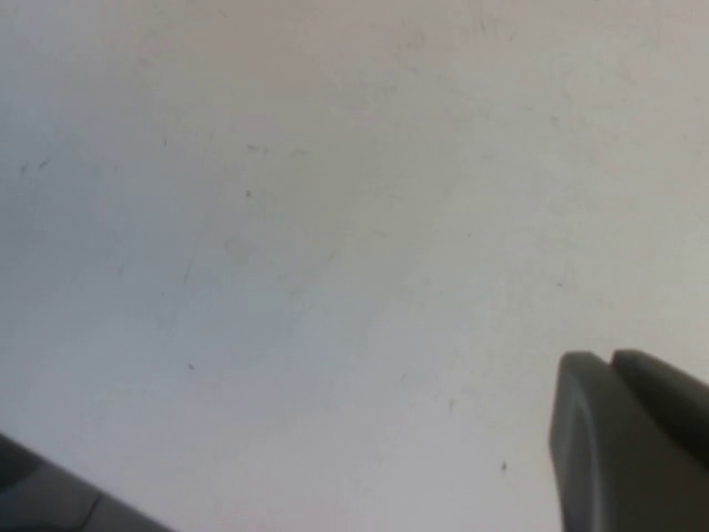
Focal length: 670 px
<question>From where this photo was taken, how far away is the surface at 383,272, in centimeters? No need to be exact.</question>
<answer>34 cm.</answer>
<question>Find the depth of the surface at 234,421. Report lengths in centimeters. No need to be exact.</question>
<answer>34 cm.</answer>
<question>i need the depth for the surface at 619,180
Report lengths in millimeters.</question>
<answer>335 mm.</answer>
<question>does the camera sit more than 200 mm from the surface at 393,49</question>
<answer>Yes.</answer>
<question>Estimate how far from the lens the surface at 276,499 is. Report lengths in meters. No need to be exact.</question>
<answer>0.34 m.</answer>
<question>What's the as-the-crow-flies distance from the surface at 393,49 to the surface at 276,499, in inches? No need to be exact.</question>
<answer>9 in.</answer>
